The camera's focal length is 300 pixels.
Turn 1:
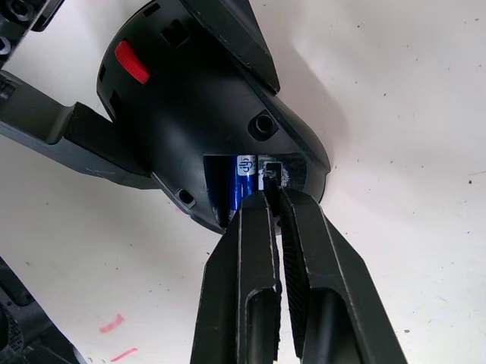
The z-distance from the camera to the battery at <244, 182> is 11.4 cm.
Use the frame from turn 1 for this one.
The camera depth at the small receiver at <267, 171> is 11.0 cm.
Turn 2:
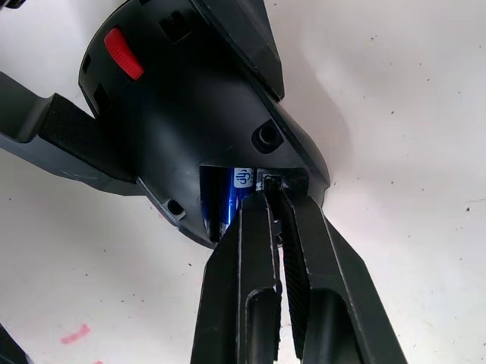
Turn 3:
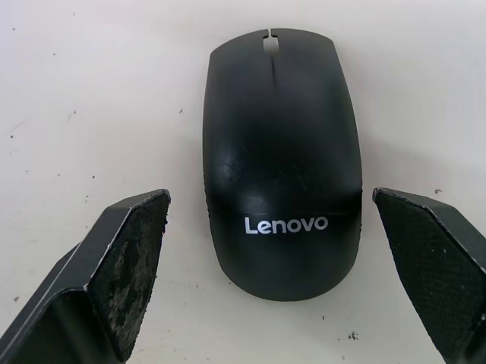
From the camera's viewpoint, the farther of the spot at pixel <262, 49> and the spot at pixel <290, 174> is the spot at pixel <262, 49>.
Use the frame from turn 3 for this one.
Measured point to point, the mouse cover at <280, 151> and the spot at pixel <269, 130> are 0.9 cm apart.
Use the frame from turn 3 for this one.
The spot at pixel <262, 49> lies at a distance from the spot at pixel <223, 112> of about 3.3 cm.
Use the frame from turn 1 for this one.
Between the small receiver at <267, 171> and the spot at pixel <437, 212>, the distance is 7.1 cm.
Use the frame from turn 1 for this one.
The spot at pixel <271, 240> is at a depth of 6.9 cm.
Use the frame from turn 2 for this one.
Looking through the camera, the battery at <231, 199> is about 10.5 cm away.
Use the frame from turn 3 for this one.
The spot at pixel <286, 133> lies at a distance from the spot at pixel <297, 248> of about 3.7 cm.
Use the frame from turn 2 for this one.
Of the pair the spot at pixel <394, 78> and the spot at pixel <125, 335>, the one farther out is the spot at pixel <125, 335>.
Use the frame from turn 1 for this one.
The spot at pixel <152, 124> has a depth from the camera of 10.7 cm.
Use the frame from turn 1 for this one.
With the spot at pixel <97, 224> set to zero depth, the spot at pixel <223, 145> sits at -5.6 cm.
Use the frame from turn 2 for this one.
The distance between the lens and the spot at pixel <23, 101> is 8.5 cm.
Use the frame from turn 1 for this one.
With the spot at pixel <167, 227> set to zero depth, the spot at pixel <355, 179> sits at -2.6 cm.
